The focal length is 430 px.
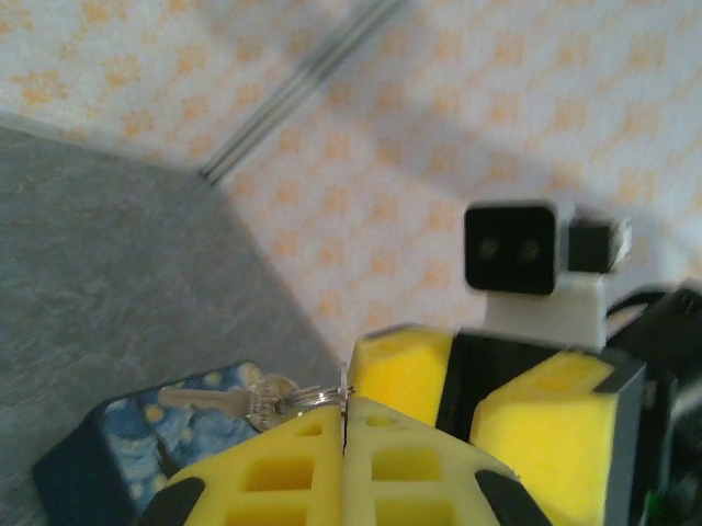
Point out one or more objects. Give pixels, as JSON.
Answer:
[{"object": "small pale metallic key", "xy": [208, 397]}, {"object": "thin silvery ring", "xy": [318, 397]}]

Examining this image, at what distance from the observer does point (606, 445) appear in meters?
0.10

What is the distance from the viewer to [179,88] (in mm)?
625

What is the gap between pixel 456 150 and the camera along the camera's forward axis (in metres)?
0.70

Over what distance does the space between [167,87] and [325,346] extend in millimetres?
475

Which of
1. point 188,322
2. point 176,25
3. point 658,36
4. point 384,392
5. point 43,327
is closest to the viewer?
point 384,392

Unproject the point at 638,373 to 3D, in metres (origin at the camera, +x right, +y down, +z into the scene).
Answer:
(0.088, 0.033, 0.128)

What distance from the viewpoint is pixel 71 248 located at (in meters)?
0.42

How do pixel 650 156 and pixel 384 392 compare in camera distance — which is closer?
pixel 384 392

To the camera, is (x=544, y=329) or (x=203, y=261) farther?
(x=203, y=261)

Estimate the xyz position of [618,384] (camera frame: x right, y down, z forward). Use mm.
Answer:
(75, 33, 117)

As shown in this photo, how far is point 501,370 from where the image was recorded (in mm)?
177

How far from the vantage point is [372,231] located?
75.4 cm

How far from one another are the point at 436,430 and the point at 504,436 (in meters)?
0.04

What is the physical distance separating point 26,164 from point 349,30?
529mm

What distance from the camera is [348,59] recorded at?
2.477ft

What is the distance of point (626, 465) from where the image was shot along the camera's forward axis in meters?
0.12

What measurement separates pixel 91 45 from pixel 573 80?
0.65 m
